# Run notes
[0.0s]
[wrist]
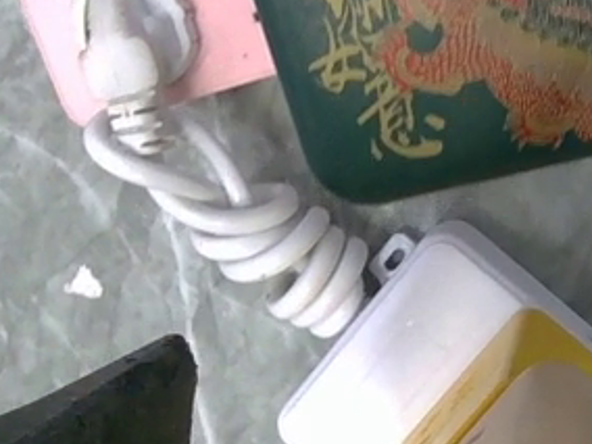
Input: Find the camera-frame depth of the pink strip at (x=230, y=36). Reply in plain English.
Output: It's 24.9 cm away.
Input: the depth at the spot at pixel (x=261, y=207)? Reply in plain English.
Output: 25.3 cm or so.
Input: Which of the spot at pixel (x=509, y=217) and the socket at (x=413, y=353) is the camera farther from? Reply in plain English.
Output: It's the spot at pixel (x=509, y=217).
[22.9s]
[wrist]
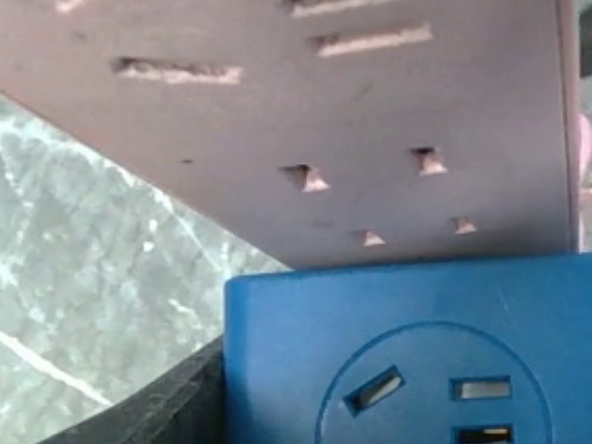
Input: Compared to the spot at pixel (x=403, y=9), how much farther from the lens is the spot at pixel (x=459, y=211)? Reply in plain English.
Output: The spot at pixel (x=459, y=211) is 4.1 cm farther back.
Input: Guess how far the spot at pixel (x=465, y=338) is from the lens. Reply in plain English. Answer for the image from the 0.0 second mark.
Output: About 21.9 cm.
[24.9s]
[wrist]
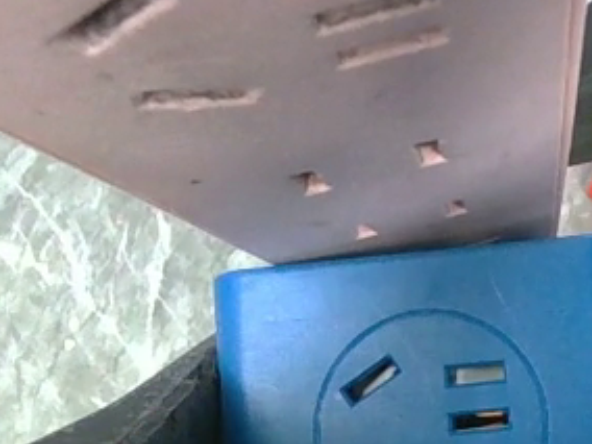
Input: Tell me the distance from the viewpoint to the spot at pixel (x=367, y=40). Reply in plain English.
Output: Close to 7.4 cm.
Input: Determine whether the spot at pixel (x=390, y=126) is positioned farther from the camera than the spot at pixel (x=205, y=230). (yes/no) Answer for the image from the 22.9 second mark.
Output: No
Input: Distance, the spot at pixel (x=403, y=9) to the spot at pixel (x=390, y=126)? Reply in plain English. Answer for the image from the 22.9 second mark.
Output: I get 2.0 cm.
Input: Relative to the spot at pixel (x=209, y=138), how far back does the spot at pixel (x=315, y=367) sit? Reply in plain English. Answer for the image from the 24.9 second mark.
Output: Estimated 3.3 cm.
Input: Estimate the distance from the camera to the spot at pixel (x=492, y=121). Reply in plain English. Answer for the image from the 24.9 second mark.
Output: Close to 9.0 cm.
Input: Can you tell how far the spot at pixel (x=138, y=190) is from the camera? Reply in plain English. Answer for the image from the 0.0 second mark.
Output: Looks like 29.7 cm.
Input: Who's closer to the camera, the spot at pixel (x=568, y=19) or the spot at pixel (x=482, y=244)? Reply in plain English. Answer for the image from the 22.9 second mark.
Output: That would be the spot at pixel (x=568, y=19).
